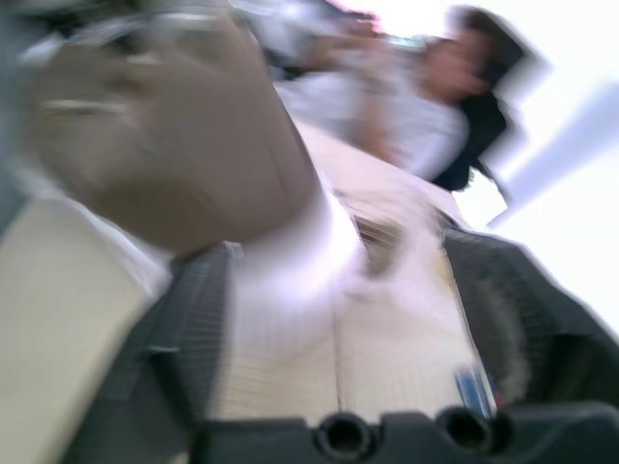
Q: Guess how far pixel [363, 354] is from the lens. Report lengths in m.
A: 0.482 meters.
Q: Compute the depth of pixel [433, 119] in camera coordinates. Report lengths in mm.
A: 1000 millimeters.
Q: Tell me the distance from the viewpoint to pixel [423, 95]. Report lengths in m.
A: 1.039 meters.
